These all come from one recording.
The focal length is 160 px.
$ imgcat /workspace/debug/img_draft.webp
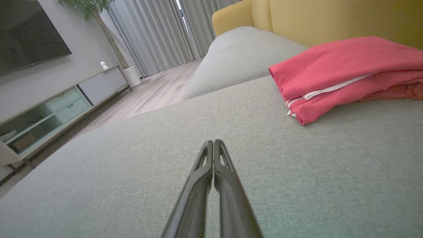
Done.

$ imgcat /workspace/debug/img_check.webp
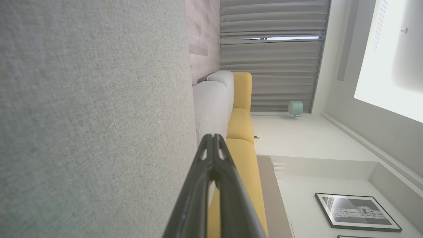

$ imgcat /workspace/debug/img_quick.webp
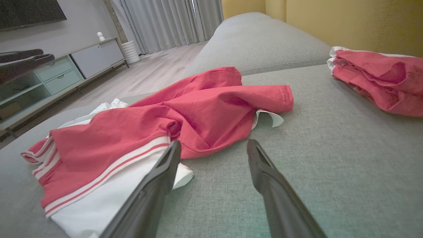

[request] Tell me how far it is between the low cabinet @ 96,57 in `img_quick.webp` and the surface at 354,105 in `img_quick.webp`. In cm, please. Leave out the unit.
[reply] 284.6
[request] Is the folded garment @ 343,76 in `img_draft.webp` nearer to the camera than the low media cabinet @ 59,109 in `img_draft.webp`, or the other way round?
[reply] folded garment
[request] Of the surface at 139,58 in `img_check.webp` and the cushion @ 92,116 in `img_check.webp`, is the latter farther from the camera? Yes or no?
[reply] no
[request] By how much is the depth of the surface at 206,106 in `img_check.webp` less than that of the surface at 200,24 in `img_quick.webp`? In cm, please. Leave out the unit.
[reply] 238.4
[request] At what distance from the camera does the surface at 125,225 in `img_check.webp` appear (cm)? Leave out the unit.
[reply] 15.9
